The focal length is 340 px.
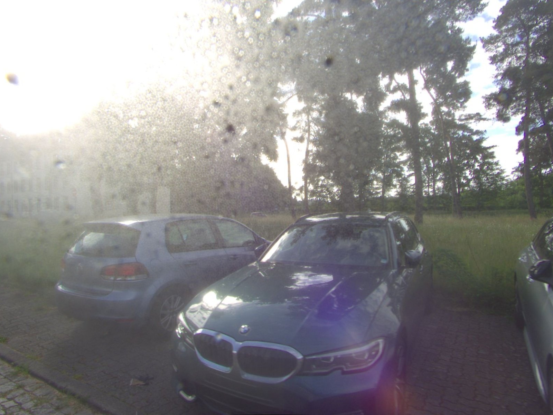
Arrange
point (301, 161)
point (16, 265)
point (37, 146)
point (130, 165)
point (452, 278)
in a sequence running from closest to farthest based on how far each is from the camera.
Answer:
point (452, 278) < point (16, 265) < point (37, 146) < point (130, 165) < point (301, 161)

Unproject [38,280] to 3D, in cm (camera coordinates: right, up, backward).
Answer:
(-450, -133, -629)

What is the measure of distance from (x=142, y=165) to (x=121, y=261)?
30.8 meters

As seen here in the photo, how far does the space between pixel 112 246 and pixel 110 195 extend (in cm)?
5608

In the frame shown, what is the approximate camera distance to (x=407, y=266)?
3.31 metres

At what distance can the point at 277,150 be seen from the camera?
2346cm

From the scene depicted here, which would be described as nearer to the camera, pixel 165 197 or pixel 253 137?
pixel 253 137

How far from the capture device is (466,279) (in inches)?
200

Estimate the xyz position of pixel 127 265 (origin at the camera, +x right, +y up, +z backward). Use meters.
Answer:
(-1.69, -0.63, -3.80)

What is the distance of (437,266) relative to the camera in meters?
5.53

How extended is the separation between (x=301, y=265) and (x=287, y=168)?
113ft

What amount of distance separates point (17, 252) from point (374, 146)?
903 centimetres

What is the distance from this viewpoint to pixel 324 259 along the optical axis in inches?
182

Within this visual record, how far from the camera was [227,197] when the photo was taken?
76.0 ft

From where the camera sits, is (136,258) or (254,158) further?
(254,158)

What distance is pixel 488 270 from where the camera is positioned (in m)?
5.38

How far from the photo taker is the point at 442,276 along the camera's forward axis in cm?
565

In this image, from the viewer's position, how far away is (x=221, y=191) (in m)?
26.4

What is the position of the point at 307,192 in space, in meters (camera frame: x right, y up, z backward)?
(4.48, 2.05, -49.52)

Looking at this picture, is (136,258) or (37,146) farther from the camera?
(37,146)

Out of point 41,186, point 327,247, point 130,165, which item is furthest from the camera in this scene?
point 41,186

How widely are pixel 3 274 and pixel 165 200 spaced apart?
194 feet

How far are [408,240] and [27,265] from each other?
7.22 m
